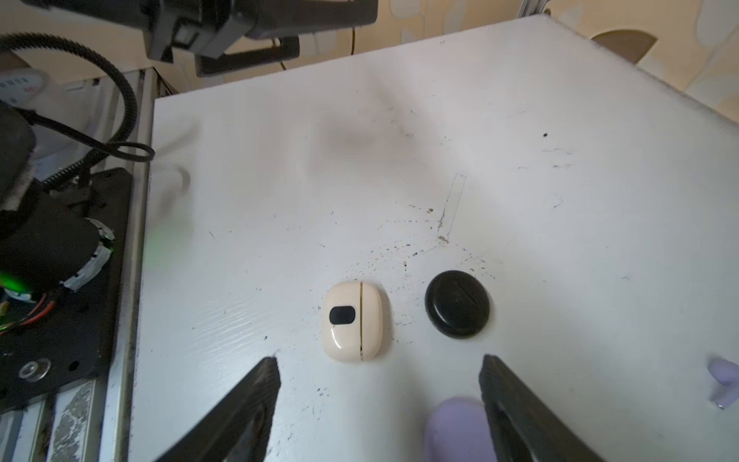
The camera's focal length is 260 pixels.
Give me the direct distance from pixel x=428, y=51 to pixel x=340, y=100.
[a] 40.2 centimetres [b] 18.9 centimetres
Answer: b
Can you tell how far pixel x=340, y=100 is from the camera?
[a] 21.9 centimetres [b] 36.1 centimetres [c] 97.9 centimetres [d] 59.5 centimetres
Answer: b
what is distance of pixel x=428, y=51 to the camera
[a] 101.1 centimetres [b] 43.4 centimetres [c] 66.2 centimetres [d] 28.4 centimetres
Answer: b
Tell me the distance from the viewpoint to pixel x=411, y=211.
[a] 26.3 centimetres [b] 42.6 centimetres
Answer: a
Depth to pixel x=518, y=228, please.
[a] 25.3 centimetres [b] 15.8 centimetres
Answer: a
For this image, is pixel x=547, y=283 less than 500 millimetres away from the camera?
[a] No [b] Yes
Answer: b
